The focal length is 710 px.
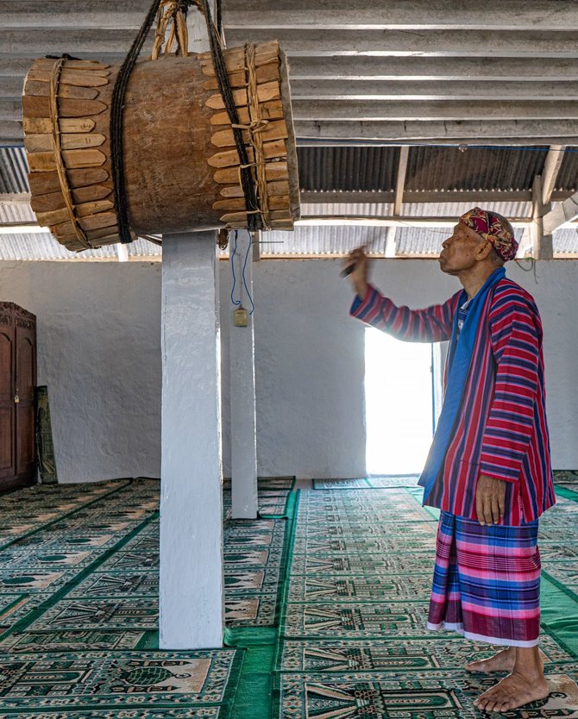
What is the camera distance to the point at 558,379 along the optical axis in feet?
27.9

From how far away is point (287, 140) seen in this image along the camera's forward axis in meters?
2.13

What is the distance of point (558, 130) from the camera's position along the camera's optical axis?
6270 mm

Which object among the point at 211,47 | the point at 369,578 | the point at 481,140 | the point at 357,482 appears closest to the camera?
the point at 211,47

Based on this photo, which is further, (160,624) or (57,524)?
(57,524)

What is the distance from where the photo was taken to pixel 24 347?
26.5 feet

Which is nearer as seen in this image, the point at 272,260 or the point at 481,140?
the point at 481,140

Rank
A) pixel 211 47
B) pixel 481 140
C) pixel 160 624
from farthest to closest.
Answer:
pixel 481 140
pixel 160 624
pixel 211 47

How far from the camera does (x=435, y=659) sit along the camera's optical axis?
8.31 ft

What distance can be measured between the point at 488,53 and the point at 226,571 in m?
3.92

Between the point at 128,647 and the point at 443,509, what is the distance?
1.35m

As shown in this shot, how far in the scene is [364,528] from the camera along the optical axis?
5184mm

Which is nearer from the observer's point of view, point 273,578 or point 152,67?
point 152,67

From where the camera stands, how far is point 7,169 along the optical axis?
8297 millimetres

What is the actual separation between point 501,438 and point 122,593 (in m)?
2.23

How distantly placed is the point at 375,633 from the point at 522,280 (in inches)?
259

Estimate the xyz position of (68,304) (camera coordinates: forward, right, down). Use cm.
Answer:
(847, -263, -65)

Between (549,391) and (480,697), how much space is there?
22.6 ft

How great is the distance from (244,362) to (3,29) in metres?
2.90

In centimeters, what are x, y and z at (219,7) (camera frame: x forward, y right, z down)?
(260, -25, -129)

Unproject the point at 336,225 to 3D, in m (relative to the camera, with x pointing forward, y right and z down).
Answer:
(8.88, 0.60, -1.68)

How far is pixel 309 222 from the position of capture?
28.1 feet

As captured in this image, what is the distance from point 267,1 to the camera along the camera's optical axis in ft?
15.3
